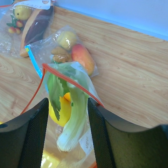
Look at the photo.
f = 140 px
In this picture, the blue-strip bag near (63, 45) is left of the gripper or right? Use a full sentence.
To center on the blue-strip bag near (63, 45), the arm must translate left.
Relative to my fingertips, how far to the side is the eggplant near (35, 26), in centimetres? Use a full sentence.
The TCP must translate sideways to align with the eggplant near (35, 26), by 12.3 centimetres left.
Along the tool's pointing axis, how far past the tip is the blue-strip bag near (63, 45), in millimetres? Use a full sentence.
The axial distance from the jaws to the blue-strip bag near (63, 45) is 286 millimetres.
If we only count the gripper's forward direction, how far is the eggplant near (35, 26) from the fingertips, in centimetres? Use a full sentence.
The approach-axis offset between the TCP and the eggplant near (35, 26) is 39.6 centimetres.
